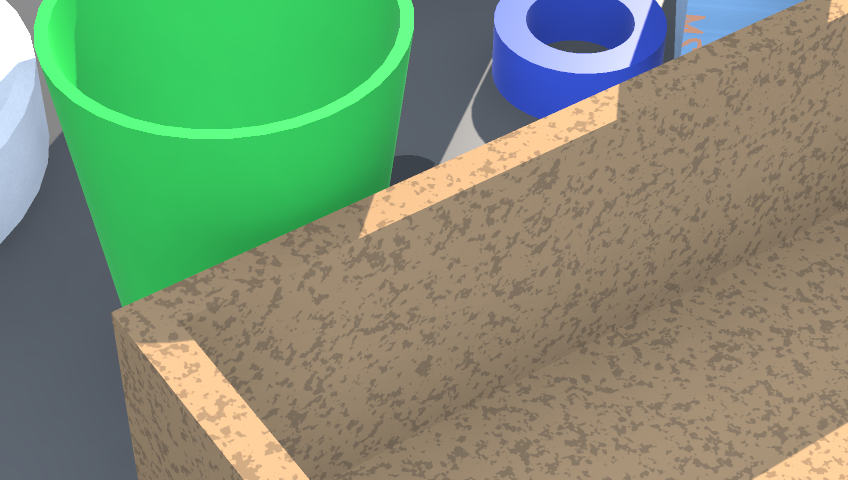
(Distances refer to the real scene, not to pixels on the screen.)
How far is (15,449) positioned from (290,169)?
113 mm

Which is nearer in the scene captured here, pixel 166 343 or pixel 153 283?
pixel 166 343

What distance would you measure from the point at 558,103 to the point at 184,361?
0.198 metres

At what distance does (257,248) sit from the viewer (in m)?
0.364

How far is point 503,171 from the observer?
1.256 ft

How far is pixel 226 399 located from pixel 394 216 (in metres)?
0.060

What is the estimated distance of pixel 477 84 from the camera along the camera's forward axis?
1.727 feet

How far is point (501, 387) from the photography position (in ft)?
1.418

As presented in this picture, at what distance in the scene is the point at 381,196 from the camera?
0.376 metres

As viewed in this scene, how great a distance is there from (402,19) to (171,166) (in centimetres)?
6.1

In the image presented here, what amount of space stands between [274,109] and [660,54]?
0.434 feet

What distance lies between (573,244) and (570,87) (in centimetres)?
9.9

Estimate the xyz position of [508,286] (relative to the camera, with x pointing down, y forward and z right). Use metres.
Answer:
(0.011, 0.409, 0.020)

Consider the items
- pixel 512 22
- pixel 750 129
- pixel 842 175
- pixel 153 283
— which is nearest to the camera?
pixel 153 283

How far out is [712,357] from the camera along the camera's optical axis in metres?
0.441

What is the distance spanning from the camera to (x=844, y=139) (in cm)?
46.0

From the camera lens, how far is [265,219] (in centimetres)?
37.1

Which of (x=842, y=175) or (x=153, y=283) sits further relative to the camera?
(x=842, y=175)

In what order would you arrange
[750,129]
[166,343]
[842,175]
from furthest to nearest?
[842,175], [750,129], [166,343]

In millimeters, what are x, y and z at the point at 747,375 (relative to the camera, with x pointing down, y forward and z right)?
(34, 437, 80)

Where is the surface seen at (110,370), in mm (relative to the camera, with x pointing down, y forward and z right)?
(33, 441, -78)

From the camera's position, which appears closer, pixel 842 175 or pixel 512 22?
pixel 842 175

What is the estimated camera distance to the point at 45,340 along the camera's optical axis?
448mm
